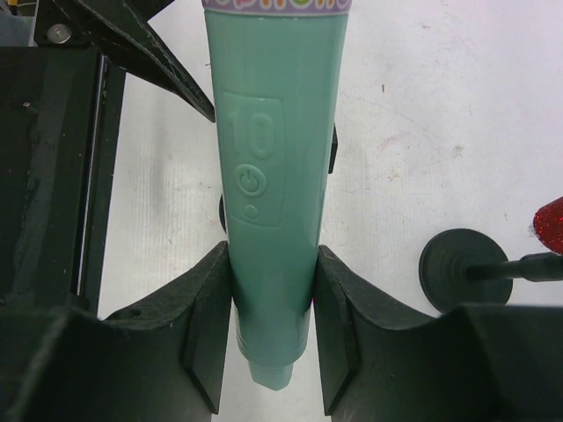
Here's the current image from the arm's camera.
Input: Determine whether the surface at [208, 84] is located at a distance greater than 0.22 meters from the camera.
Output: Yes
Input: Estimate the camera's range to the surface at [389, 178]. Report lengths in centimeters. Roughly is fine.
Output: 44 centimeters
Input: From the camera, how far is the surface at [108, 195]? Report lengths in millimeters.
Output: 418 millimeters
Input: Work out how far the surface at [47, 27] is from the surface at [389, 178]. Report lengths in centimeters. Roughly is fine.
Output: 49 centimeters
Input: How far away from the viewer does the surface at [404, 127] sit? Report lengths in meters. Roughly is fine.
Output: 0.46 meters
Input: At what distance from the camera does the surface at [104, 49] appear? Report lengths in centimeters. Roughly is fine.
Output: 19 centimeters
